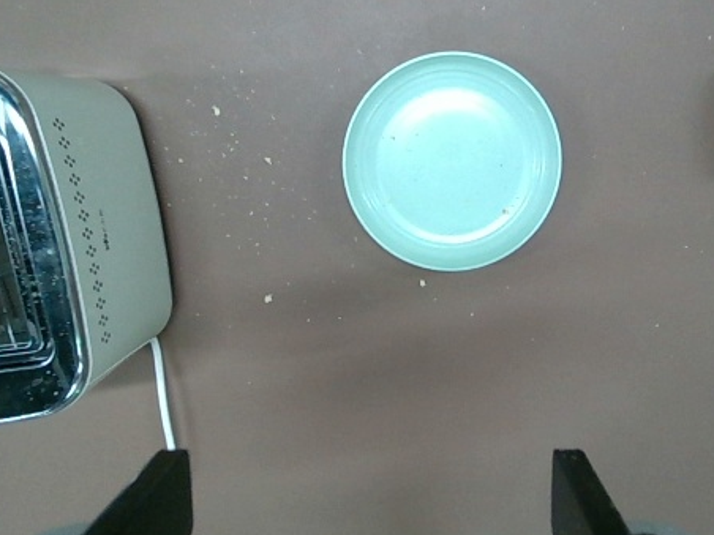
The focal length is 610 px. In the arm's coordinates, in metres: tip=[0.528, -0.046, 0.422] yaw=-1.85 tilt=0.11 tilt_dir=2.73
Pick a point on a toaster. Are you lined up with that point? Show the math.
Toaster: at (37, 286)
Going straight down, the gripper lands at: (407, 210)
Offset right in the picture ≈ -0.245 m
Offset up in the picture ≈ -0.016 m
Picture right, in the arm's axes = (cos(yaw), sin(yaw)) = (cos(-1.85), sin(-1.85)) = (-0.276, -0.961)
Picture up, in the arm's axes = (-sin(yaw), cos(yaw)) = (0.961, -0.276)
Move = offset right * picture right + offset up * picture up = -0.245 * (-0.276, -0.961) + (-0.016) * (0.961, -0.276) = (0.052, 0.240) m
Target = tip + move = (0.528, -0.046) + (0.052, 0.240) = (0.580, 0.194) m
Length of the move = sqrt(0.052^2 + 0.240^2) = 0.246 m
Lined up (within 0.02 m)? 0.246 >= 0.02, so no
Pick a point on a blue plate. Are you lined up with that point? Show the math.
Blue plate: at (450, 144)
Going straight down, the gripper lands at: (407, 210)
Offset right in the picture ≈ 0.042 m
Offset up in the picture ≈ 0.061 m
Picture right, in the arm's axes = (cos(yaw), sin(yaw)) = (cos(-1.85), sin(-1.85)) = (-0.276, -0.961)
Picture up, in the arm's axes = (-sin(yaw), cos(yaw)) = (0.961, -0.276)
Move = offset right * picture right + offset up * picture up = 0.042 * (-0.276, -0.961) + 0.061 * (0.961, -0.276) = (0.047, -0.057) m
Target = tip + move = (0.528, -0.046) + (0.047, -0.057) = (0.575, -0.103) m
Length of the move = sqrt(0.047^2 + (-0.057)^2) = 0.074 m
Lined up (within 0.02 m)? 0.074 >= 0.02, so no
